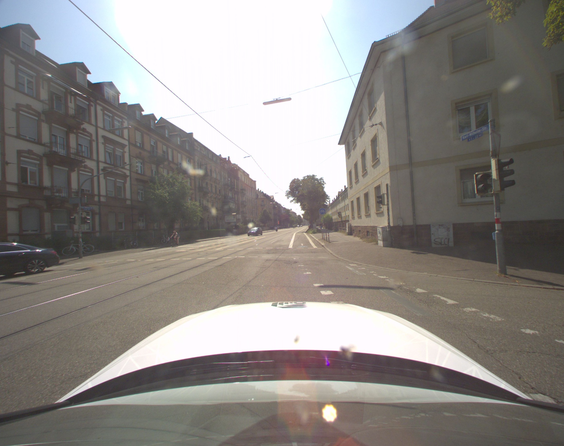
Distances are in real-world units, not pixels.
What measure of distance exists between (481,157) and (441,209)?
8.60 feet

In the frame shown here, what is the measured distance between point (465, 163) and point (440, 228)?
10.0 ft

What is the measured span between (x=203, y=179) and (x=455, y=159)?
140ft

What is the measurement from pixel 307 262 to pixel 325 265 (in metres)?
1.10

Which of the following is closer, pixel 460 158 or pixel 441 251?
pixel 441 251

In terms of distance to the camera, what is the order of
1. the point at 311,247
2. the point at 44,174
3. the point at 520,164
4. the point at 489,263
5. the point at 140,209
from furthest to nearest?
the point at 140,209 > the point at 44,174 > the point at 311,247 > the point at 520,164 > the point at 489,263

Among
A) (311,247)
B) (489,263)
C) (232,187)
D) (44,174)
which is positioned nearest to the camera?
(489,263)

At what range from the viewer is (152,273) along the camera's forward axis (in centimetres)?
807

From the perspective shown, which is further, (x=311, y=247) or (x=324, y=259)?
(x=311, y=247)

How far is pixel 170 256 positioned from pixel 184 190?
1746cm

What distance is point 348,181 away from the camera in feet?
72.8

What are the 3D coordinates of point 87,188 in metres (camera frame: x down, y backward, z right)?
(-3.31, -21.21, -19.98)

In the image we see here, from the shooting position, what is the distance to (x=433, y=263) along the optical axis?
23.9ft

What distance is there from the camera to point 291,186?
1920 inches

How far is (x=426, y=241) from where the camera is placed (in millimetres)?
10130

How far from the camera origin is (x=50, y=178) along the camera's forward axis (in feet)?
59.5

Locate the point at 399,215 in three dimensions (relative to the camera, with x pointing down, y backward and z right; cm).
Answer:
(-32, -1068, 574)

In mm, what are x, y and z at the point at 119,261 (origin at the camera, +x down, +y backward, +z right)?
(2233, -11975, -9459)

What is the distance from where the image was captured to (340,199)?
70.3 m

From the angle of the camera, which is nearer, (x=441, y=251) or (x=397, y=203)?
(x=441, y=251)

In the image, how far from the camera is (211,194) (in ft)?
157

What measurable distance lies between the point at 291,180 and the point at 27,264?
151 feet

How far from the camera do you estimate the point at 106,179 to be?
23.1 meters
